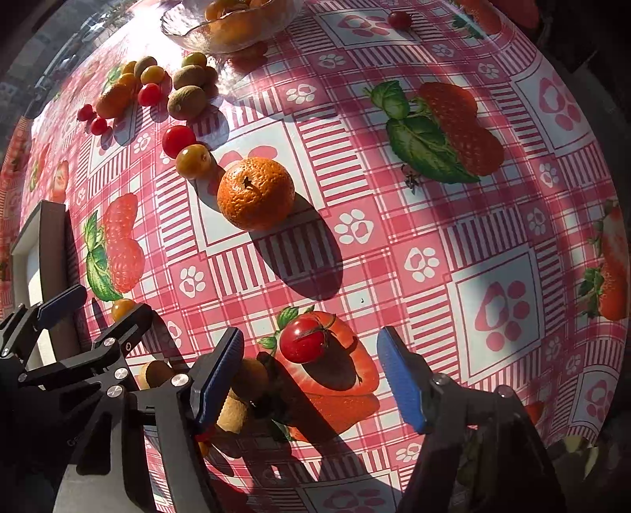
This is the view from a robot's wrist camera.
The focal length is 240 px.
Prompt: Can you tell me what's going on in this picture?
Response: Dark gripper fingers with blue tips reach over a red and white patterned tablecloth scattered with small tomatoes, an orange citrus fruit and other small round produce, with a glass bowl at the far side.

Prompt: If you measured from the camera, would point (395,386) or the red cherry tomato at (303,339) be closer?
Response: Point (395,386)

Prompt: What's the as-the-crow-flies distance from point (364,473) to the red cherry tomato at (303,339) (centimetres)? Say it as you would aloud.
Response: Twelve centimetres

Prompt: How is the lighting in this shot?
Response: Bright, direct light casts strong, dark shadows across the tablecloth.

